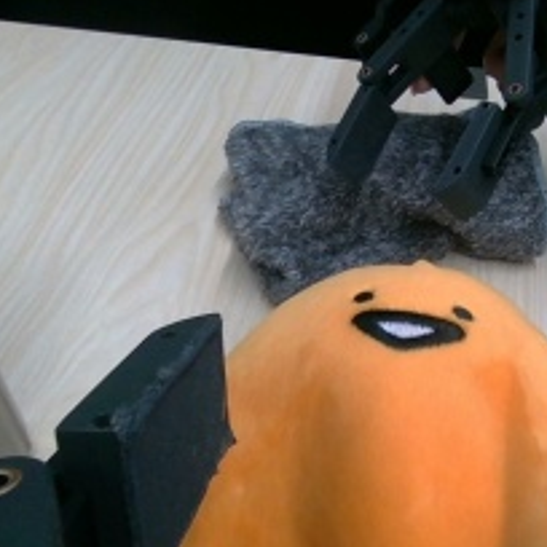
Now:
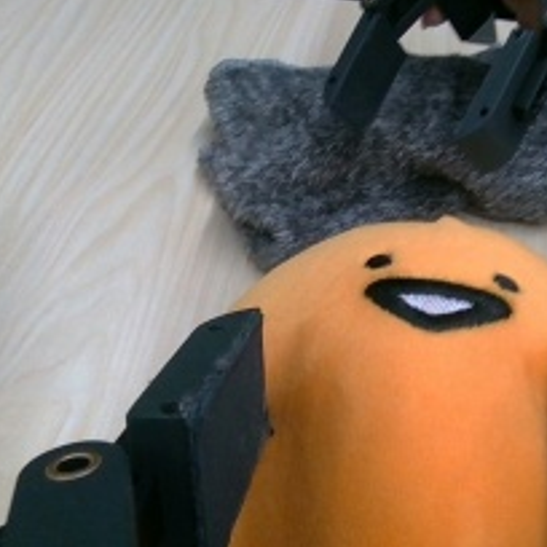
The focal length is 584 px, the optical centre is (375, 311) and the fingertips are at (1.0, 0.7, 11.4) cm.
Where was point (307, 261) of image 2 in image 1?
[308, 297]
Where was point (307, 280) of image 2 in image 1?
[307, 311]
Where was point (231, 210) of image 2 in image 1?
[248, 252]
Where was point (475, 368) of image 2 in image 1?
[433, 375]
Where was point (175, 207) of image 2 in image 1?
[198, 250]
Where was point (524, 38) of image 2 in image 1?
[490, 109]
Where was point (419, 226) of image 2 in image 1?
[398, 269]
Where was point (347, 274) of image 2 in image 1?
[338, 307]
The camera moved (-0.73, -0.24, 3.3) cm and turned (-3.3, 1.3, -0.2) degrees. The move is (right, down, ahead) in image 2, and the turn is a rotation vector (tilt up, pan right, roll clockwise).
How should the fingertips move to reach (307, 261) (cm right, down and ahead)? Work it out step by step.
Same point in image 1: (308, 297)
Lens distortion: small
With the camera's turn undone = (308, 297) rotated by (3.3, -1.3, 0.2) degrees = (294, 263)
Disparity in x = 294 - 307 = -13 px
Pixels from centre = 294 - 375 = -81 px
Depth = (focal length · move right - pixels from centre · move ahead) / disparity = (584 · (-0.73) - (-81) · 3.3) / (-13) = (-426.32 - (-267.3)) / (-13) = -159.02 / (-13) = 12.2 cm
Right of the camera = (x - centre x) · depth / focal length = (307 - 375) · 12.2 / 584 = -1.4 cm
Down from the camera = (y - centre y) · depth / focal length = (261 - 311) · 12.2 / 584 = -1.0 cm
From the fingertips = (right, down, depth) - fingertips = (-1.4, -1.0, 12.2) - (1.0, 0.7, 11.4) = (-2.4, -1.7, 0.8) cm
Between the fingers? maybe
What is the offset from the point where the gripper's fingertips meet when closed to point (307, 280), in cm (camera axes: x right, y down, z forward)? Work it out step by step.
Same point in image 1: (307, 311)
Lens distortion: small
With the camera's turn undone = (307, 311) rotated by (3.3, -1.3, 0.2) degrees = (293, 277)
Disparity in x = 293 - 307 = -14 px
Pixels from centre = 293 - 375 = -82 px
Depth = (focal length · move right - pixels from centre · move ahead) / disparity = (584 · (-0.73) - (-82) · 3.3) / (-14) = (-426.32 - (-270.6)) / (-14) = -155.72 / (-14) = 11.1 cm
Right of the camera = (x - centre x) · depth / focal length = (307 - 375) · 11.1 / 584 = -1.3 cm
Down from the camera = (y - centre y) · depth / focal length = (280 - 311) · 11.1 / 584 = -0.6 cm
From the fingertips = (right, down, depth) - fingertips = (-1.3, -0.6, 11.1) - (1.0, 0.7, 11.4) = (-2.3, -1.3, -0.3) cm
Between the fingers? maybe
